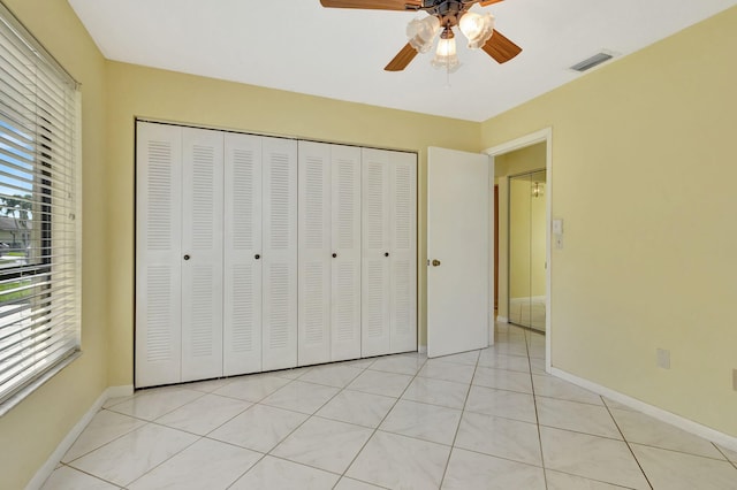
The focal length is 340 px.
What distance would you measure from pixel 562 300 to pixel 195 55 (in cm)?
338

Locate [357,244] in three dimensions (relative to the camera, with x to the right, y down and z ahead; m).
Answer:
(-0.10, -0.01, 3.20)

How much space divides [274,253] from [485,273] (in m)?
2.16

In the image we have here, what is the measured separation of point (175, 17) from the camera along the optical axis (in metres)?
1.99

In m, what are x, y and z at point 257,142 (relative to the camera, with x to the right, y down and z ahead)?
(-0.92, -0.86, 2.83)

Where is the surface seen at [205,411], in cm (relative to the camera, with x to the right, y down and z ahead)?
(-109, 111, 227)

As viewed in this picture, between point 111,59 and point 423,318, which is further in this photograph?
point 423,318

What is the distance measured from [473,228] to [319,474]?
8.62 feet

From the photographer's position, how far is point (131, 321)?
98.1 inches

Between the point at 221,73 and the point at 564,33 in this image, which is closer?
the point at 564,33

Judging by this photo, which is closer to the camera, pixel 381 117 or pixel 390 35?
pixel 390 35

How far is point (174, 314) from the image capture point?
261 centimetres

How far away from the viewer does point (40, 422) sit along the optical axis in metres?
1.59

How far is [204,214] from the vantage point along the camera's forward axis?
2.68 metres

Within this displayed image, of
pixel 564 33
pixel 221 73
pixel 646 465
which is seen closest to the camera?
pixel 646 465

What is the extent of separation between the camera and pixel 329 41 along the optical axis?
221cm

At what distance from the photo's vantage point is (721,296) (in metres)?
1.91

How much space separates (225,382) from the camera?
2.72 metres

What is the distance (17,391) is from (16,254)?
0.57m

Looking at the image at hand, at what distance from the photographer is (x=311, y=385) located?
2672 millimetres

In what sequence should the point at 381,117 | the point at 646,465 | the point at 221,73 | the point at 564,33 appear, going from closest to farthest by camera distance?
the point at 646,465 → the point at 564,33 → the point at 221,73 → the point at 381,117

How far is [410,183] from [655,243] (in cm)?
197

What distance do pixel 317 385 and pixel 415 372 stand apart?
0.86 m
